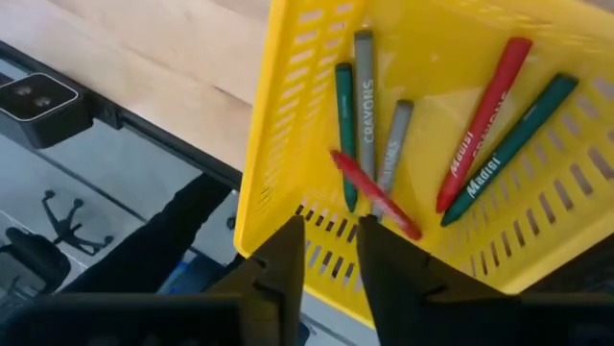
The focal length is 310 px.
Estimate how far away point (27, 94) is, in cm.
21.8
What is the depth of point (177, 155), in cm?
24.1
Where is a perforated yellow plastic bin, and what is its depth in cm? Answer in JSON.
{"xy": [540, 216], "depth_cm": 10.8}
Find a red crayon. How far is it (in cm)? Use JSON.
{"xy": [519, 44], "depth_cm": 11.1}
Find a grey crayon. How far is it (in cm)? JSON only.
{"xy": [363, 37], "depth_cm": 13.1}
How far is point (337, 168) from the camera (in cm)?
18.1
